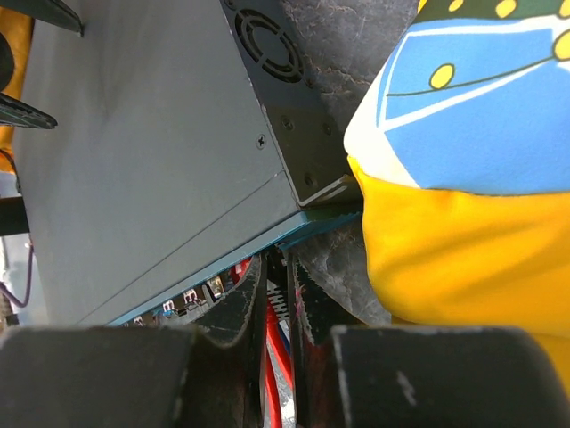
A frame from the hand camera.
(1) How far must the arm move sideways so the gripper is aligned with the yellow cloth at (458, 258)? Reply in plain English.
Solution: The lateral move that lines the hand up with the yellow cloth at (458, 258) is 0.042 meters right.
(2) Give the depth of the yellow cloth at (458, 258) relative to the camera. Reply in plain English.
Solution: The distance from the camera to the yellow cloth at (458, 258) is 0.080 meters.
